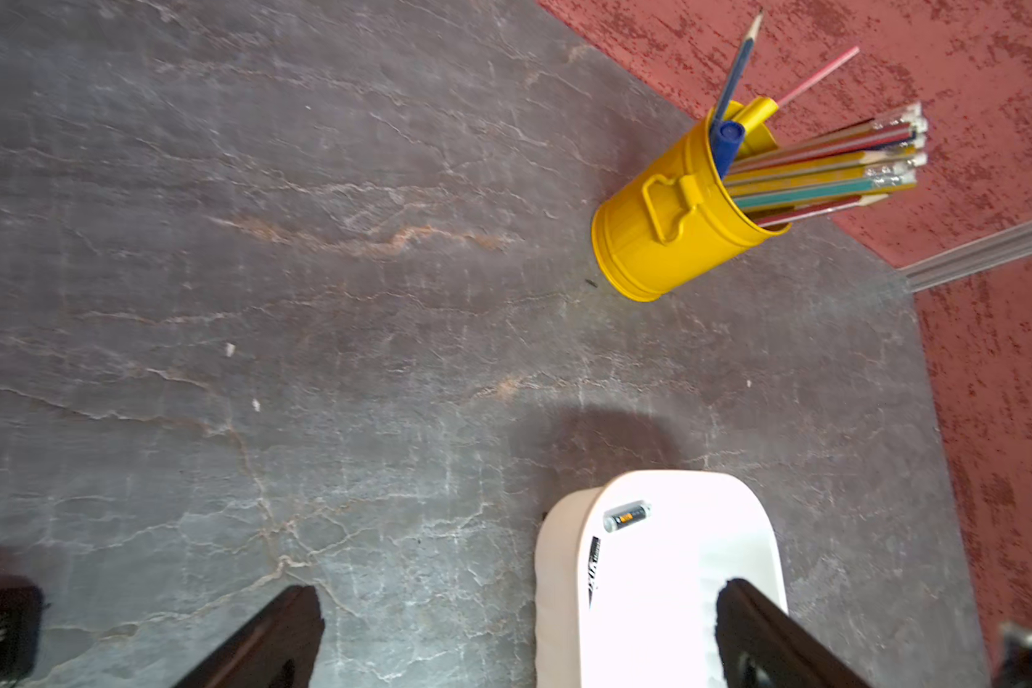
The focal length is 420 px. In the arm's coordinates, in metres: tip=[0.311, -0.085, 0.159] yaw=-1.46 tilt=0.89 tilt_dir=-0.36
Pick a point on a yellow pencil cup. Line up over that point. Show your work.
Yellow pencil cup: at (667, 236)
Spot straight below the gripper: (378, 547)
Offset right in the picture ≈ 0.160 m
Offset up in the picture ≈ 0.183 m
Picture right, in the arm's axes = (cos(yaw), sin(yaw)) = (cos(-1.46), sin(-1.46)) = (0.111, -0.994)
Picture up, in the arm's axes = (-sin(yaw), cos(yaw)) = (0.994, 0.111)
Move = offset right × picture right + offset up × picture up = 0.160 × (0.111, -0.994) + 0.183 × (0.994, 0.111) = (0.200, -0.139) m
Target = tip + move = (0.311, -0.085) + (0.200, -0.139) = (0.511, -0.224) m
Length of the move = √(0.200² + (-0.139)²) = 0.244 m
Lined up to begin with (within 0.02 m)? 0.244 ≥ 0.02, so no
